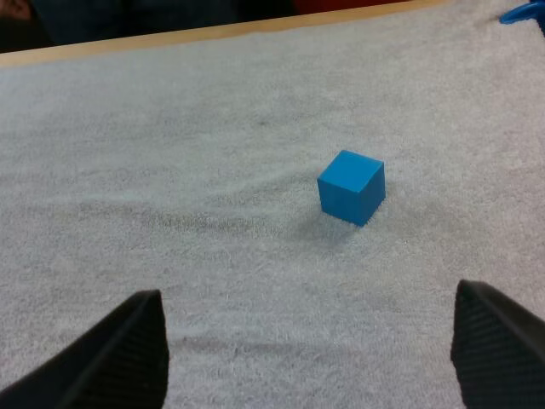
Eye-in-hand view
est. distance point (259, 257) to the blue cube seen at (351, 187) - 9.5 cm.
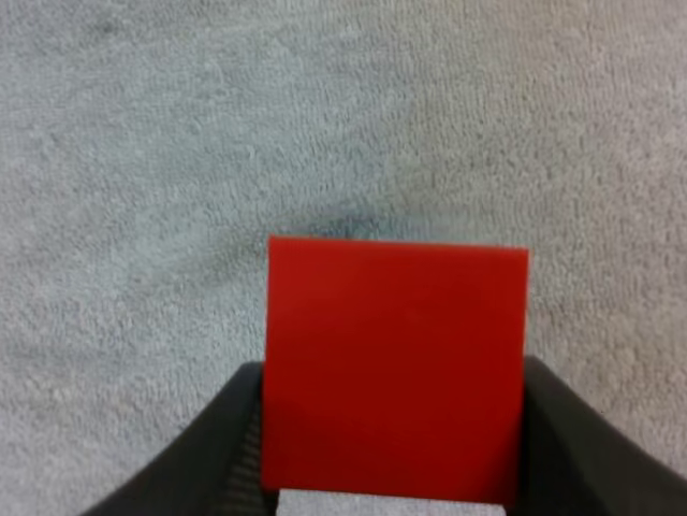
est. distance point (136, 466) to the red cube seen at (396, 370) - 17.6 cm.
